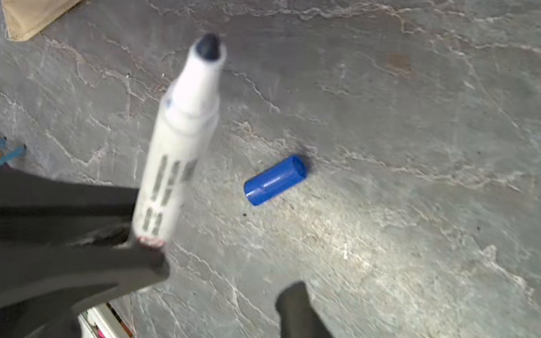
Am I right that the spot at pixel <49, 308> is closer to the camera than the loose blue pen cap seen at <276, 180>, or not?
Yes
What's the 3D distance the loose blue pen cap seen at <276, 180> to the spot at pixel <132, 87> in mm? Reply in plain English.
126 mm
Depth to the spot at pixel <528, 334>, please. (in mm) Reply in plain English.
The camera is 228 mm from the spot at pixel <528, 334>.
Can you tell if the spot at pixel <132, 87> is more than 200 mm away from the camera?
Yes
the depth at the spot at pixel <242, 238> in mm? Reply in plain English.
About 289 mm from the camera.
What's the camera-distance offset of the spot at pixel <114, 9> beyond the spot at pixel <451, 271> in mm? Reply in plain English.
Estimated 75 mm.
